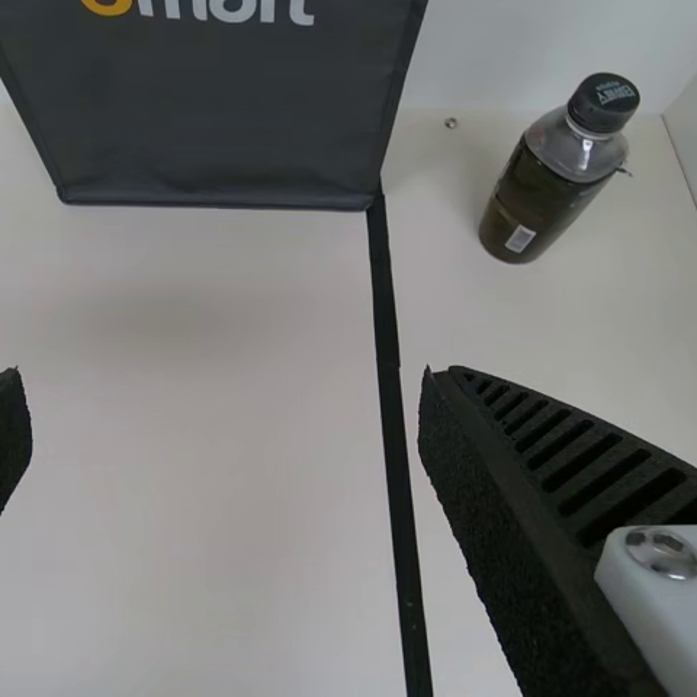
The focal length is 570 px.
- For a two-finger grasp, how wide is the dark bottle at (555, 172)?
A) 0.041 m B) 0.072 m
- B
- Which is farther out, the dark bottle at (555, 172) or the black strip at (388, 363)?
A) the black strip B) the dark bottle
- A
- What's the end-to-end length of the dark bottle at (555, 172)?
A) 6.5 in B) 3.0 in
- A
